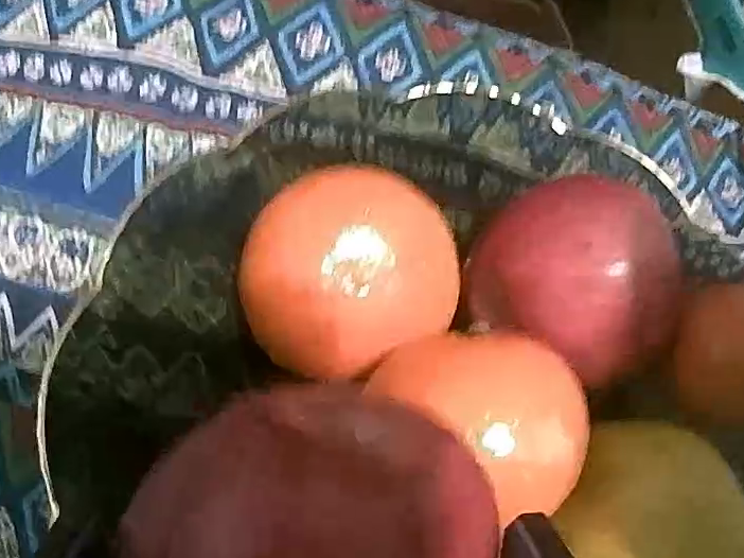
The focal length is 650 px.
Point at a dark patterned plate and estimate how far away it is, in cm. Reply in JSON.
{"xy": [155, 311], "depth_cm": 19.5}
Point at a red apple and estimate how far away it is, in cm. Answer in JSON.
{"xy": [305, 555], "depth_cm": 8.8}
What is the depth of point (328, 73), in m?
0.253
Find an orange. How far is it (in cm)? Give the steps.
Pixel: (348, 268)
Edge pixels: (247, 319), (444, 216)
Size in pixels = √((444 − 247)² + (319 − 216)²) = 222 px
True size ≈ 6.6 cm
Distance from the camera = focal length × true size / size in pixels = 650 × 6.6 / 222 = 19.3 cm
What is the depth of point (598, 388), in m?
0.183
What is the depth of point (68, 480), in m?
0.153
